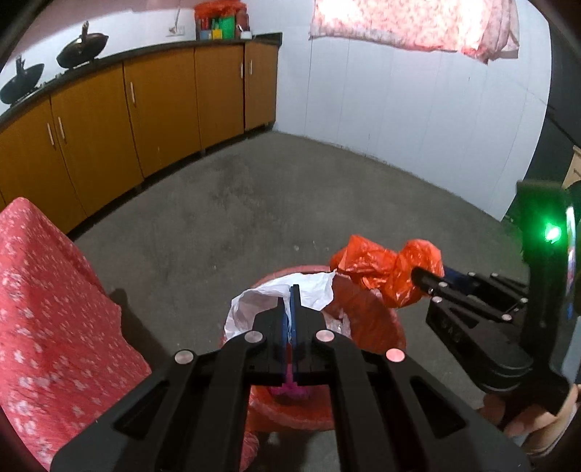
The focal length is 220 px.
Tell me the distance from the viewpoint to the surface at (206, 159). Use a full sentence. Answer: In camera coordinates, the surface at (206, 159) has a depth of 127.2 cm.
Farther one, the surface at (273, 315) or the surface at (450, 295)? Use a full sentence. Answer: Of the surface at (273, 315) and the surface at (450, 295), the one farther from the camera is the surface at (450, 295).
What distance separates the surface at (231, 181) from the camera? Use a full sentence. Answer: The surface at (231, 181) sits 109.4 cm from the camera.
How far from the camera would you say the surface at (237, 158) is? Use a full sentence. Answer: The range from the camera to the surface at (237, 158) is 129.1 cm.
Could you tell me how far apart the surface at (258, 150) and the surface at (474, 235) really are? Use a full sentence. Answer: The estimated distance from the surface at (474, 235) to the surface at (258, 150) is 142.3 cm.
